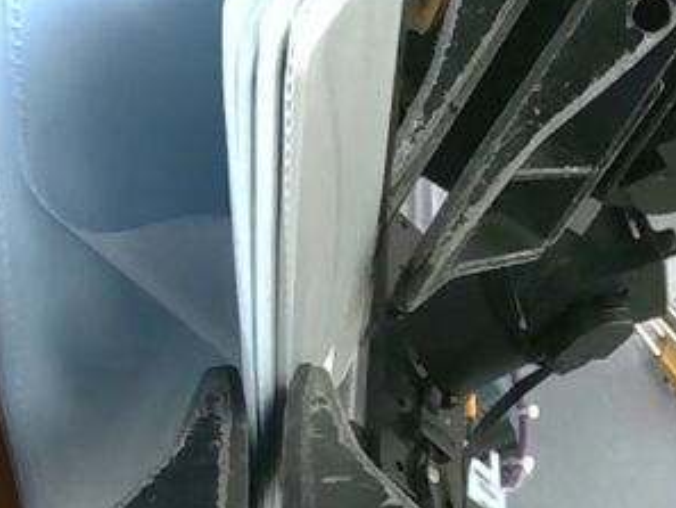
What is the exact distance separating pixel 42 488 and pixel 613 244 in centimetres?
35.2

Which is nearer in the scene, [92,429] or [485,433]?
[92,429]

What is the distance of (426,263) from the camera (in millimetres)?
186

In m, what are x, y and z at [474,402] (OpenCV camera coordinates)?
(0.081, 0.089, 0.599)

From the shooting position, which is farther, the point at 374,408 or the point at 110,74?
the point at 374,408

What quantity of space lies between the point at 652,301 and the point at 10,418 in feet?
1.254

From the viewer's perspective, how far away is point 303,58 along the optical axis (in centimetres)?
11.3

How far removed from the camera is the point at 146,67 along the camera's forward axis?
0.125 metres

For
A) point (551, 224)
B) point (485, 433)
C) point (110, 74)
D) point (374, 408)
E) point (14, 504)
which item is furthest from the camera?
point (485, 433)

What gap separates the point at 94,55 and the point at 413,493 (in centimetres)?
38.4

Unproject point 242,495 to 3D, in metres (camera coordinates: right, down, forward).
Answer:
(-0.009, 0.023, 0.093)

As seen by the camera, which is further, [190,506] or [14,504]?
[14,504]

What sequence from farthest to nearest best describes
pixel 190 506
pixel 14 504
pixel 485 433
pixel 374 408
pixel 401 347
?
pixel 485 433, pixel 401 347, pixel 374 408, pixel 14 504, pixel 190 506

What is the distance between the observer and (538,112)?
0.195 metres

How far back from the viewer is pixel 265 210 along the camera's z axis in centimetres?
11.8

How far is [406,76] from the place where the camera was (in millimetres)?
206

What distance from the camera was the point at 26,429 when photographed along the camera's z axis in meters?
0.140

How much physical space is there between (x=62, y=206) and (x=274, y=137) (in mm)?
33

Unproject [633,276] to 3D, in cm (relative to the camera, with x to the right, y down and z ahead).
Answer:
(13.3, 1.0, 45.1)

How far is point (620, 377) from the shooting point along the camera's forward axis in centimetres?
80.7

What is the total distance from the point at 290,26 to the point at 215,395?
4.7cm

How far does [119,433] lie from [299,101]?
0.209ft

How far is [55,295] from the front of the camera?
0.133 m
